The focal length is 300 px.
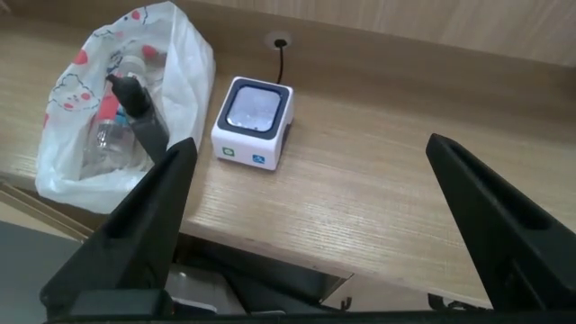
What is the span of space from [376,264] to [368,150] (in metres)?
0.17

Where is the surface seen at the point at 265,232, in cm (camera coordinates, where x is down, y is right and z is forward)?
(9.7, -3.0, 38.9)

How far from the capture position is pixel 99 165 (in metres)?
0.40

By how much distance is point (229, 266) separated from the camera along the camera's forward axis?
104.0 centimetres

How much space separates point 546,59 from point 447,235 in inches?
18.12

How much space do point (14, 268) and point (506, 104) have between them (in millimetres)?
1547

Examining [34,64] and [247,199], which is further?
[34,64]

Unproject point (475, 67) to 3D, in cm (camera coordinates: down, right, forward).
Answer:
(-18.2, 37.0, 57.6)

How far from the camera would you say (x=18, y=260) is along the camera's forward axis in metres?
1.06

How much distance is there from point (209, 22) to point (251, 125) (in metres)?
0.35

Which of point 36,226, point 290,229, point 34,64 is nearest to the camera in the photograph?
point 290,229

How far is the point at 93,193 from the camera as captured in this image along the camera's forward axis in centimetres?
33.4

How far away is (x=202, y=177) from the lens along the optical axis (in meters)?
0.43

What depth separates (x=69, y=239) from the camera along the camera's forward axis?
107.8 cm

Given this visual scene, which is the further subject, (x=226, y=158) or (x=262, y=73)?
(x=262, y=73)

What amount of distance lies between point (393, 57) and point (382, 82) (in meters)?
0.08

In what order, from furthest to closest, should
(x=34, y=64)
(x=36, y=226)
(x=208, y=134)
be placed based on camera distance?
(x=36, y=226) → (x=34, y=64) → (x=208, y=134)

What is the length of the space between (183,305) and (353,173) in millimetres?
651

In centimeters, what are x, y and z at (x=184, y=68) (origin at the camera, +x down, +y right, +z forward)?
(-13.4, -15.2, 43.6)

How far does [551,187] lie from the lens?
0.44 meters

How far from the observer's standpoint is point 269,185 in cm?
42.5

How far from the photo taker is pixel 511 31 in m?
0.55

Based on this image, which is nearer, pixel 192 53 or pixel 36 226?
pixel 192 53
